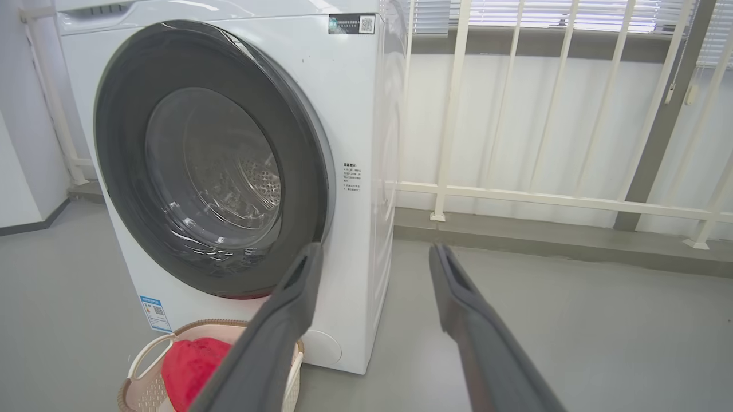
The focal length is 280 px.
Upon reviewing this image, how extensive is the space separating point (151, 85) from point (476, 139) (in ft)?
4.089

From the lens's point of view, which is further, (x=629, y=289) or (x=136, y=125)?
(x=629, y=289)

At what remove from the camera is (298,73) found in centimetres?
42.4

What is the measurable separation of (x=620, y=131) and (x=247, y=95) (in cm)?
154.8

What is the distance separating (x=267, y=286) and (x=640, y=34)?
5.442 ft

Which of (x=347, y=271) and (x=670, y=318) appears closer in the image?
(x=347, y=271)

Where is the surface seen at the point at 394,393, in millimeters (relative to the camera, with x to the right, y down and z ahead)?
(66, 373, 638)

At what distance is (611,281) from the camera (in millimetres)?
1077

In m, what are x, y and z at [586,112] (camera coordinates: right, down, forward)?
(0.969, -0.518, 1.201)

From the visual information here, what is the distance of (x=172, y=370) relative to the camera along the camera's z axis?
0.523m

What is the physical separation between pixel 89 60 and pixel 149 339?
0.683m

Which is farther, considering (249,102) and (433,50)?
(433,50)

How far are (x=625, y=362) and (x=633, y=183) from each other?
934 mm

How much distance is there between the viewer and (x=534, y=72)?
3.902ft

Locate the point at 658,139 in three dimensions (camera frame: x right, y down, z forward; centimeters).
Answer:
(126.7, -39.1, 115.6)

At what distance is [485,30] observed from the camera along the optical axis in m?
1.132

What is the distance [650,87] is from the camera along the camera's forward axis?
1.128 meters

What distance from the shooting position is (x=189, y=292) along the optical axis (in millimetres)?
659

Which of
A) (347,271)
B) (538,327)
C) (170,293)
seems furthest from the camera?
(538,327)

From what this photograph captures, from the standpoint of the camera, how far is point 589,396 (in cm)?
63.0

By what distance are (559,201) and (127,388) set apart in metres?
1.614

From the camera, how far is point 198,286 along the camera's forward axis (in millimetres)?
593

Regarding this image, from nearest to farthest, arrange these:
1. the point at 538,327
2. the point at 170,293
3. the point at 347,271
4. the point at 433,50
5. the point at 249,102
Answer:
the point at 249,102
the point at 347,271
the point at 170,293
the point at 538,327
the point at 433,50
